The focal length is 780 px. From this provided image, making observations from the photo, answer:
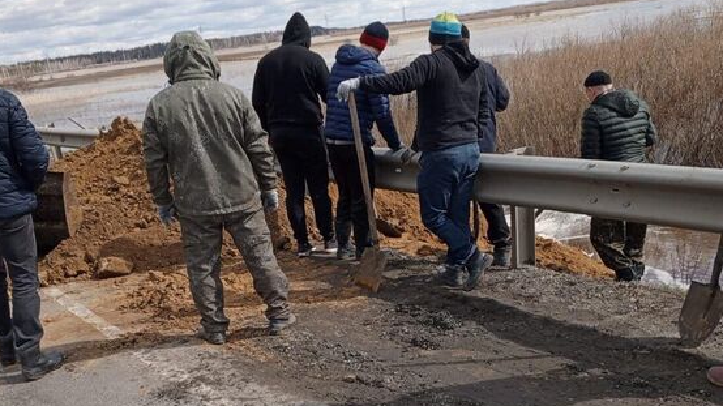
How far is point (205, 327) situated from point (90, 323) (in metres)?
1.17

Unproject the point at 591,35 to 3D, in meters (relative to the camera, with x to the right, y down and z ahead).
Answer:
(5.99, -4.35, 20.27)

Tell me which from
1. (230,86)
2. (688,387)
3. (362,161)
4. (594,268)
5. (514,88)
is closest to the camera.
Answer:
(688,387)

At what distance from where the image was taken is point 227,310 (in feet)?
18.8

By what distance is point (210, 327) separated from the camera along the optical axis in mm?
5031

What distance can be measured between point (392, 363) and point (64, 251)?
165 inches

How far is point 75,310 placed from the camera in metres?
6.07

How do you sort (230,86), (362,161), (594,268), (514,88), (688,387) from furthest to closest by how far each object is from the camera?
(514,88)
(594,268)
(362,161)
(230,86)
(688,387)

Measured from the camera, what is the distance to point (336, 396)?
13.3ft

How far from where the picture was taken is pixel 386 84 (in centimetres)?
542

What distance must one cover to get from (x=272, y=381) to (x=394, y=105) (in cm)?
1071

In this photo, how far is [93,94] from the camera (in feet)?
154

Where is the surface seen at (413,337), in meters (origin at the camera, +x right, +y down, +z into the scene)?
(0.32, 0.83, 4.79)

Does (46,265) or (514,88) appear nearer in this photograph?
(46,265)

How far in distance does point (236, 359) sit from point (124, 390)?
0.68 meters

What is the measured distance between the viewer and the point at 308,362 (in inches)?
180

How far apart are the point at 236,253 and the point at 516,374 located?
12.3ft

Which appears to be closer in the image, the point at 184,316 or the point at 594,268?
the point at 184,316

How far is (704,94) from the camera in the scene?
38.0ft

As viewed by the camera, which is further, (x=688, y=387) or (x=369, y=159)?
(x=369, y=159)

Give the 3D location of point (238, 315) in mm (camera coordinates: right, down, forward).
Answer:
(-890, 810, 5602)

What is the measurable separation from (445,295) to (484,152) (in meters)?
1.52

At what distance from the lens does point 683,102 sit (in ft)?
38.8
